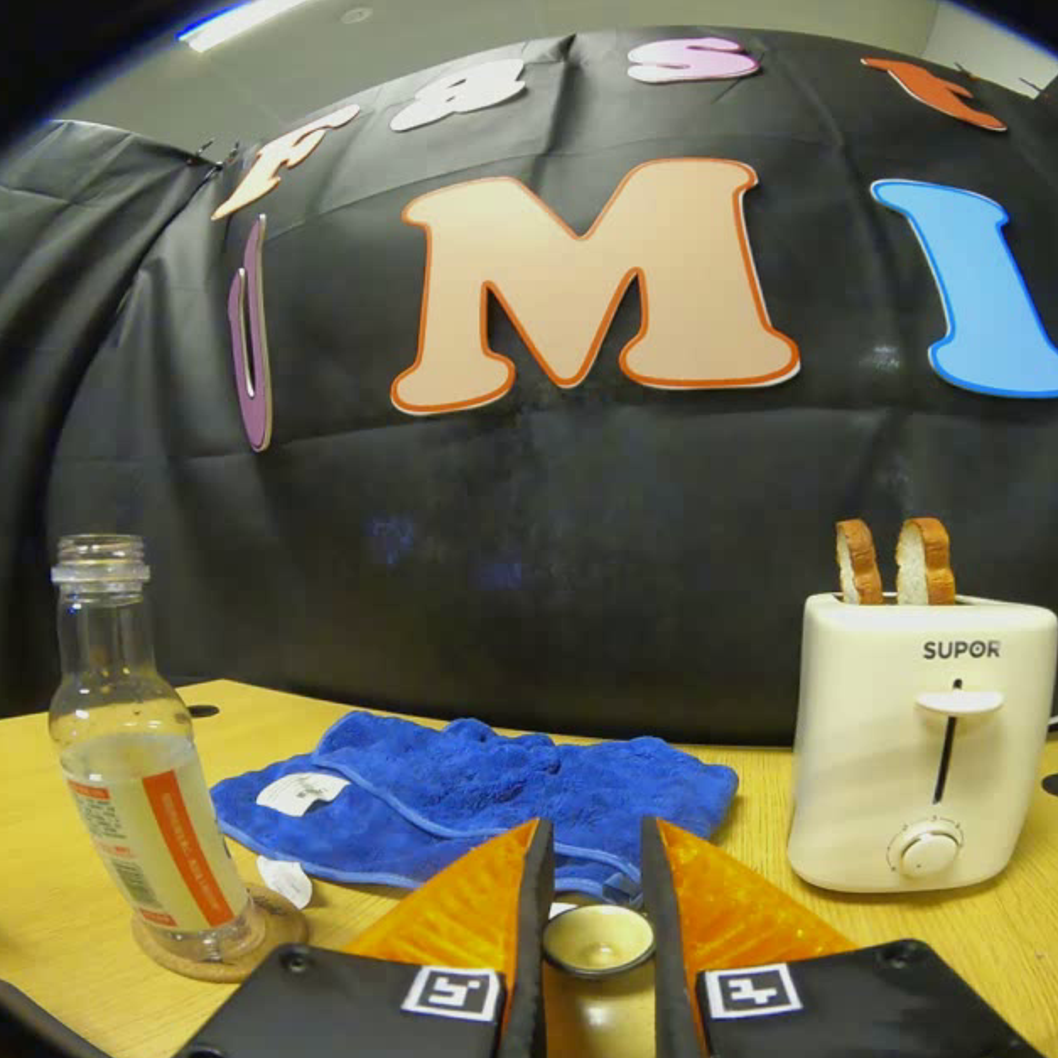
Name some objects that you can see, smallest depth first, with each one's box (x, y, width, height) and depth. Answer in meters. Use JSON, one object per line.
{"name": "white toaster", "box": [788, 594, 270, 299], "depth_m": 0.200}
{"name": "bread slice", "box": [896, 516, 61, 90], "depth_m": 0.284}
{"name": "bread slice", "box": [835, 520, 48, 84], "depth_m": 0.288}
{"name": "blue towel", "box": [213, 712, 524, 191], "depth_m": 0.310}
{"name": "colorful letter cutout", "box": [391, 159, 407, 256], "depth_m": 0.396}
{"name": "colorful letter cutout", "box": [228, 214, 44, 238], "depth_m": 0.470}

